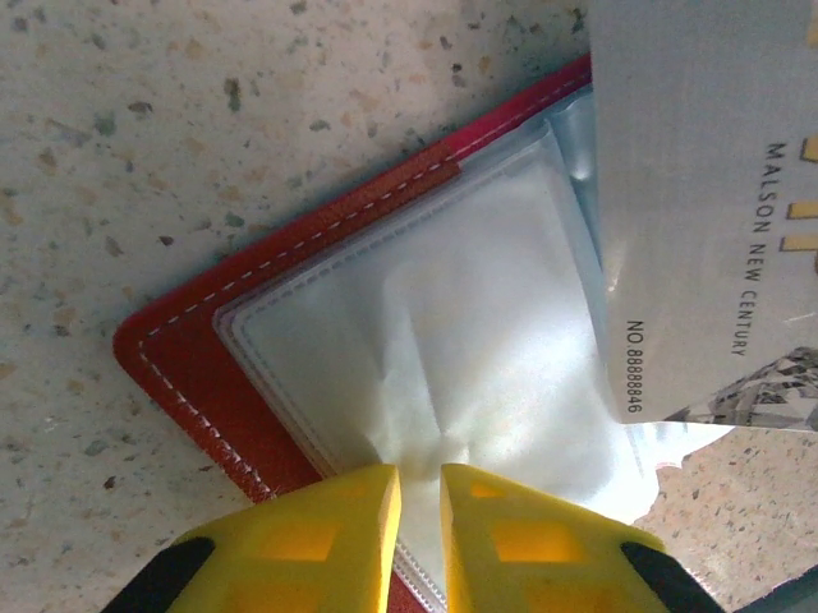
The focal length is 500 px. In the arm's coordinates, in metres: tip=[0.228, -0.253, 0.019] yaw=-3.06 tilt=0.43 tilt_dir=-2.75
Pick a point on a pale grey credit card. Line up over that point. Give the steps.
Pale grey credit card: at (690, 192)
Spot straight below the gripper: (409, 478)
Gap right in the picture ≈ 0.039 m
Gap up in the picture ≈ 0.054 m
Picture right, in the arm's axes = (cos(yaw), sin(yaw)) = (cos(-3.06), sin(-3.06)) = (-0.997, -0.082)
Picture up, in the arm's axes = (-sin(yaw), cos(yaw)) = (0.082, -0.997)
Move = gap right · picture right + gap up · picture up = 0.039 · (-0.997, -0.082) + 0.054 · (0.082, -0.997) = (-0.034, -0.057) m
New position = tip + move = (0.228, -0.253) + (-0.034, -0.057) = (0.194, -0.310) m
Length of the move = √((-0.034)² + (-0.057)²) = 0.066 m
Lined up already (within 0.02 m)? 0.066 ≥ 0.02, so no
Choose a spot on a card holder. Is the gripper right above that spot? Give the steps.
Card holder: at (193, 370)
Spot straight below the gripper: (409, 478)
Gap right in the picture ≈ -0.035 m
Gap up in the picture ≈ 0.027 m
Picture right, in the arm's axes = (cos(yaw), sin(yaw)) = (cos(-3.06), sin(-3.06)) = (-0.997, -0.082)
Picture up, in the arm's axes = (-sin(yaw), cos(yaw)) = (0.082, -0.997)
Move = gap right · picture right + gap up · picture up = -0.035 · (-0.997, -0.082) + 0.027 · (0.082, -0.997) = (0.037, -0.024) m
New position = tip + move = (0.228, -0.253) + (0.037, -0.024) = (0.265, -0.277) m
Length of the move = √(0.037² + (-0.024)²) = 0.044 m
Lined up (within 0.02 m)? 0.044 ≥ 0.02, so no
